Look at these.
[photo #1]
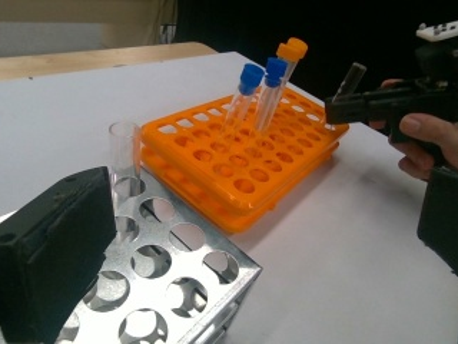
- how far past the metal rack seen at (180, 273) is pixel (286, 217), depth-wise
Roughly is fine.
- 16 centimeters
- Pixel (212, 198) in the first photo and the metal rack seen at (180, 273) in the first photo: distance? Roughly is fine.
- 11 centimeters
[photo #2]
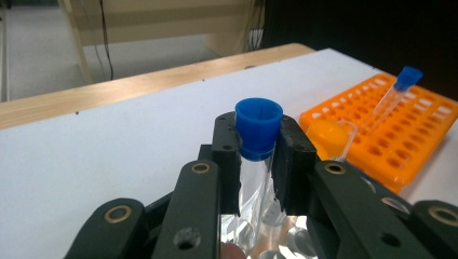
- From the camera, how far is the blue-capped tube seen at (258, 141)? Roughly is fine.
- 10 centimeters
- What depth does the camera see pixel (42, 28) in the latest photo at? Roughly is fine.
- 238 centimeters
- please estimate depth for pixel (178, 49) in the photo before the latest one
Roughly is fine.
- 63 centimeters
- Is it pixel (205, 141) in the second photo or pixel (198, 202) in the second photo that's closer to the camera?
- Pixel (198, 202) in the second photo
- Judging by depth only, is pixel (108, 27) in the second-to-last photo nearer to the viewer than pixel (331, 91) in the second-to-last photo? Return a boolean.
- False
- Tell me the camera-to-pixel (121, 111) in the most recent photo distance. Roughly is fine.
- 32 centimeters
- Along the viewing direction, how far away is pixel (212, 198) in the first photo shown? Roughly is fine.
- 25 centimeters
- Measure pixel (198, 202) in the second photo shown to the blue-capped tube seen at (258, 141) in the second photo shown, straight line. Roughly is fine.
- 4 centimeters
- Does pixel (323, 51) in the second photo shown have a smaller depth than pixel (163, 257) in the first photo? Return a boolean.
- False
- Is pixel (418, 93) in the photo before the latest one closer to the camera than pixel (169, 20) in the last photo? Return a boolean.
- True
